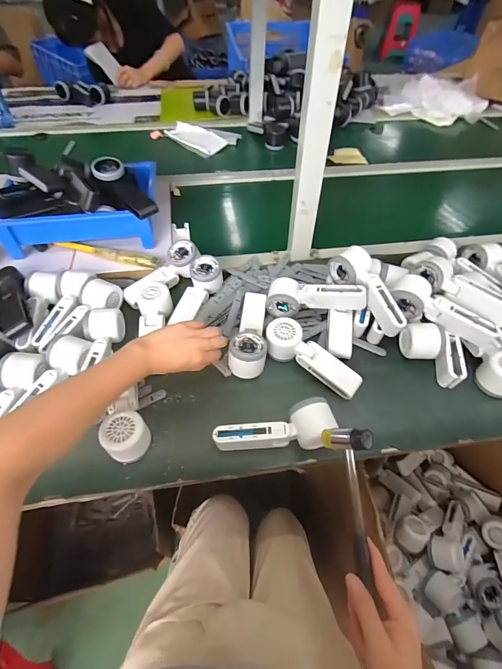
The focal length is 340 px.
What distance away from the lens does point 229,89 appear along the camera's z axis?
1200 millimetres

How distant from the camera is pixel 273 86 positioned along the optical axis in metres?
1.12

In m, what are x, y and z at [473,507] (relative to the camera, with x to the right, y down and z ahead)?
(0.547, 0.426, 0.841)

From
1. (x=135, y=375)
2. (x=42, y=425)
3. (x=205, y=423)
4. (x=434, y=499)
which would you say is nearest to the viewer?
(x=42, y=425)

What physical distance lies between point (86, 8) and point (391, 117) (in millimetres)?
1205

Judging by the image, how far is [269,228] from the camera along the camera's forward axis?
3.902ft

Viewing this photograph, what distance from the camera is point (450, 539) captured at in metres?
0.71

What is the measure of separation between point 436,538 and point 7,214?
1.11m

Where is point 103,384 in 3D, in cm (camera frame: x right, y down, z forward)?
(-17.8, 6.1, 41.3)

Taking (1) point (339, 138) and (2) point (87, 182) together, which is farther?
(1) point (339, 138)

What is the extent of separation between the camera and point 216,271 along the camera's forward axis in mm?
643

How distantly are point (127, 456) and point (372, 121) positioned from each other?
4.240 feet

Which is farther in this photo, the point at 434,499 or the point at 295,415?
the point at 434,499

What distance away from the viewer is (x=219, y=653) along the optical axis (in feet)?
1.57

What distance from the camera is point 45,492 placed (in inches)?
19.29

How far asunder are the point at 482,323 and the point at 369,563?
380 mm

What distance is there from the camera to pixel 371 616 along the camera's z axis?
0.34 meters

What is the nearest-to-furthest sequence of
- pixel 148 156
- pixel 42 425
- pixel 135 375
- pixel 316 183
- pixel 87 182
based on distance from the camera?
pixel 42 425, pixel 135 375, pixel 316 183, pixel 87 182, pixel 148 156

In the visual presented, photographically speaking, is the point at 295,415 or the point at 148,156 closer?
the point at 295,415

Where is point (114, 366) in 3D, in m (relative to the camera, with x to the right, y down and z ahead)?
(-0.172, 0.040, 0.430)

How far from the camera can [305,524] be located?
855 mm

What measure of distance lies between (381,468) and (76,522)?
2.986ft

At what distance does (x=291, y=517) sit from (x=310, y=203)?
62.1 cm
